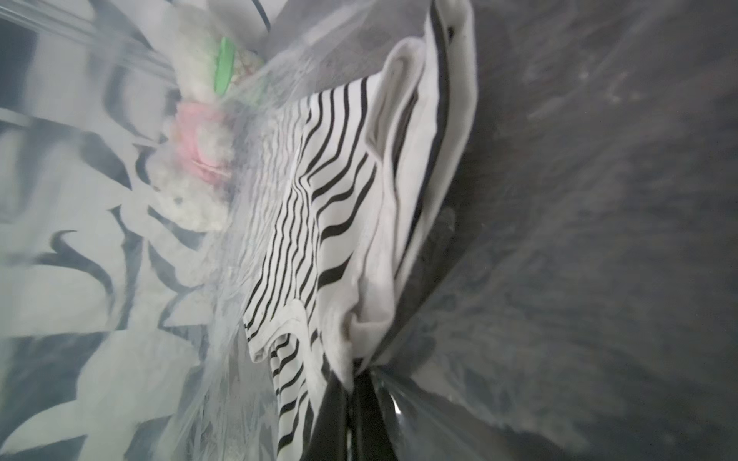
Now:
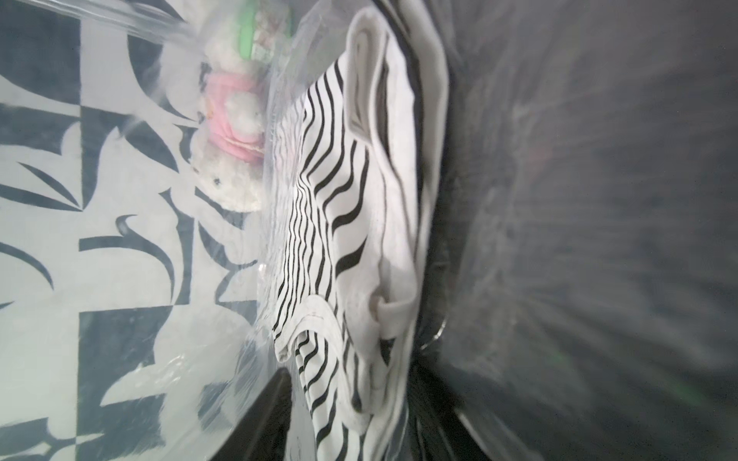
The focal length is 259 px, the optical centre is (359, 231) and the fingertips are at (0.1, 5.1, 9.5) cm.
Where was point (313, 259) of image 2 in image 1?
[303, 264]
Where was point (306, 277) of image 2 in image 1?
[292, 279]
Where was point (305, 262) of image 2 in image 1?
[294, 265]
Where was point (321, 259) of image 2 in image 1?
[309, 264]
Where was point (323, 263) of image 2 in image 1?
[311, 269]
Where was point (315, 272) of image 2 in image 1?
[302, 277]
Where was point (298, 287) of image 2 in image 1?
[283, 288]
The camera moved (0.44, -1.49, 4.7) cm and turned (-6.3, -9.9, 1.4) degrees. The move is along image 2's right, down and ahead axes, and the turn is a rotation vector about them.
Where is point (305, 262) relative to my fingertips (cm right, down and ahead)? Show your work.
Match in image 1: (294, 265)
Lens distortion: small, but non-square pixels can throw off triangulation
Depth by eye ≈ 18.1 cm
Right of the camera ≈ -3.7 cm
Down from the camera ≈ 2.0 cm
Offset = (right, down, depth) − fingertips = (-3.7, 2.0, 18.1) − (0.1, 5.1, 9.5) = (-3.8, -3.1, 8.6) cm
If I closed now, would that point be between the fingertips? no
